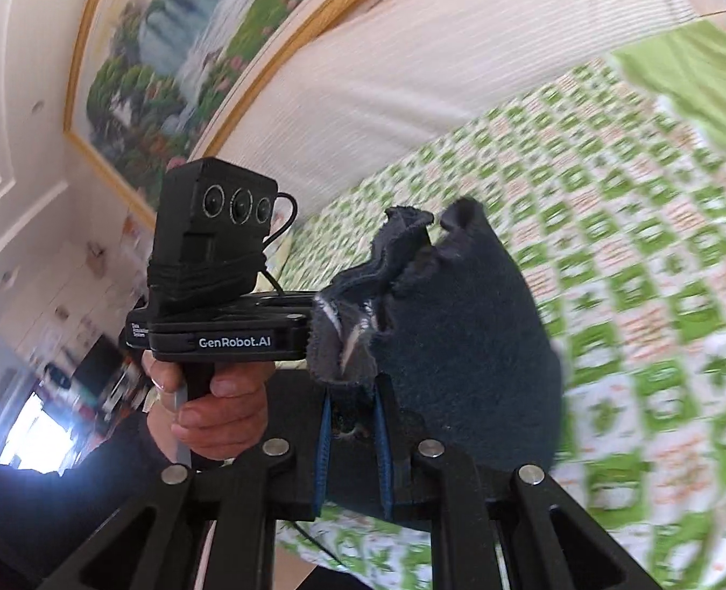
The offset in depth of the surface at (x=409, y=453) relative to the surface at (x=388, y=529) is -11.9cm.
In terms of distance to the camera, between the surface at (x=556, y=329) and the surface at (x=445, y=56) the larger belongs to the surface at (x=445, y=56).
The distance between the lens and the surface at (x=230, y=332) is 13.6cm.
